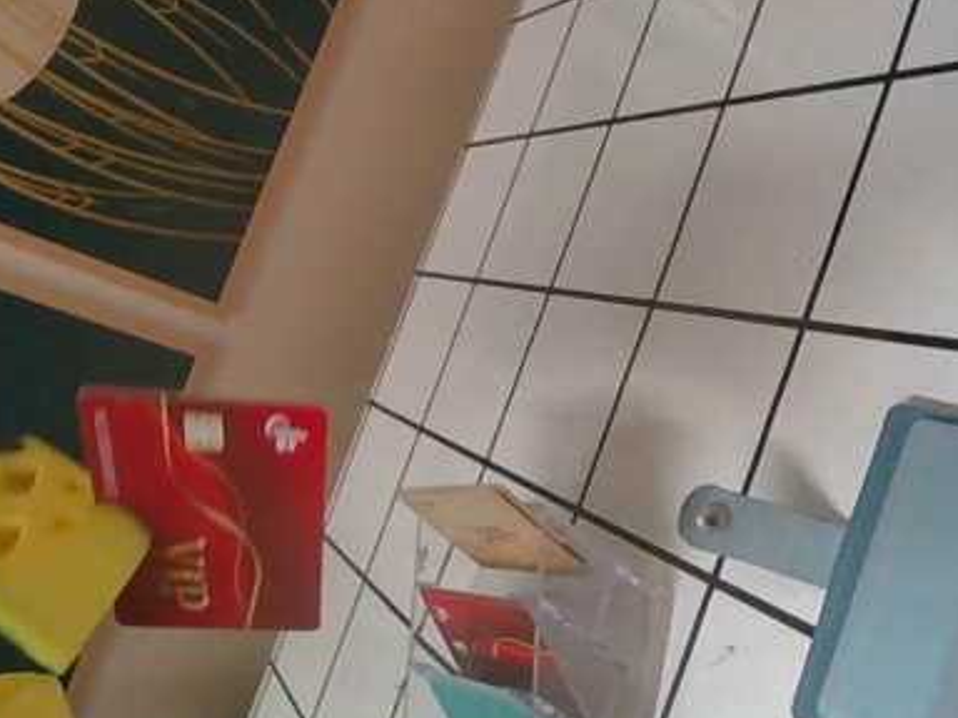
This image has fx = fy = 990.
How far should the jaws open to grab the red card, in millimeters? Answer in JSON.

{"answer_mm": 47}

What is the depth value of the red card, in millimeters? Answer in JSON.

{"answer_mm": 232}

